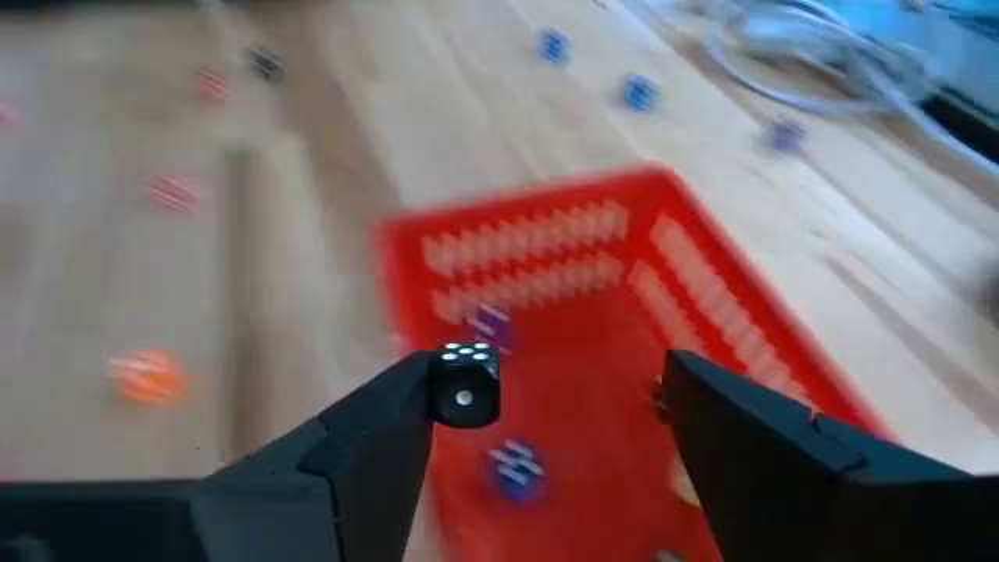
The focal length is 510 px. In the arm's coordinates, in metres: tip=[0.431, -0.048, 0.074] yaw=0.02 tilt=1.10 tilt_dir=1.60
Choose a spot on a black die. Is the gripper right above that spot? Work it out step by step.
Black die: pixel (465, 364)
Spot straight below the gripper: (544, 493)
Error right in the image ≈ -0.019 m
Error up in the image ≈ -0.007 m, ignoring height (the point only appears above the landing spot because of the viewpoint)
Image right, in the arm's axes = (cos(yaw), sin(yaw)) = (cos(0.02), sin(0.02)) = (1.000, 0.020)
Image up, in the arm's axes = (-sin(yaw), cos(yaw)) = (-0.020, 1.000)
Move = error right × image right + error up × image up = -0.019 × (1.000, 0.020) + (-0.007) × (-0.020, 1.000) = (-0.019, -0.007) m
New position = tip + move = (0.431, -0.048) + (-0.019, -0.007) = (0.412, -0.055) m
Length of the move = √((-0.019)² + (-0.007)²) = 0.02025 m
Lined up (within 0.02 m)? 0.02025 ≥ 0.02, so no
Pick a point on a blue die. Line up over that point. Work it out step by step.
Blue die: pixel (515, 459)
Spot straight below the gripper: (544, 493)
Error right in the image ≈ -0.010 m
Error up in the image ≈ 0.009 m
Image right, in the arm's axes = (cos(yaw), sin(yaw)) = (cos(0.02), sin(0.02)) = (1.000, 0.020)
Image up, in the arm's axes = (-sin(yaw), cos(yaw)) = (-0.020, 1.000)
Move = error right × image right + error up × image up = -0.010 × (1.000, 0.020) + 0.009 × (-0.020, 1.000) = (-0.010, 0.009) m
New position = tip + move = (0.431, -0.048) + (-0.010, 0.009) = (0.421, -0.039) m
Length of the move = √((-0.010)² + 0.009²) = 0.013 m
Already lined up (within 0.02 m)? 0.013 < 0.02, so yes
